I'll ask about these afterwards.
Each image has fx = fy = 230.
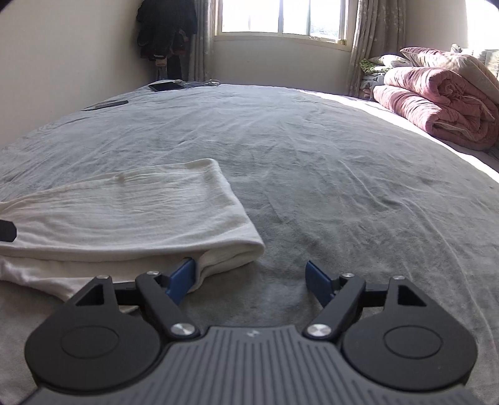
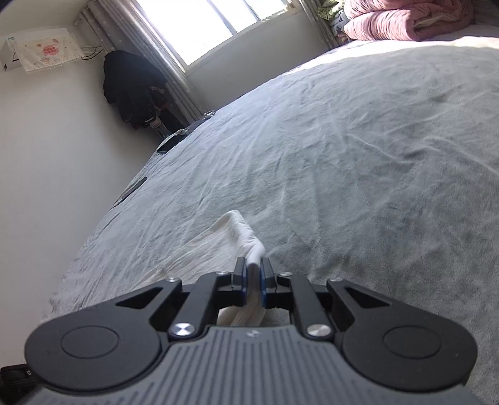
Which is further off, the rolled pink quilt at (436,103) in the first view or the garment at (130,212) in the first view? The rolled pink quilt.
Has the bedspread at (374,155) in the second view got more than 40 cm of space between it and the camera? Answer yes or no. No.
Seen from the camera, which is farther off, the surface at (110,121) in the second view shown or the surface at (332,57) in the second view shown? The surface at (110,121) in the second view shown.
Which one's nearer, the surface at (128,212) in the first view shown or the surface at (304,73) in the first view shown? The surface at (128,212) in the first view shown.
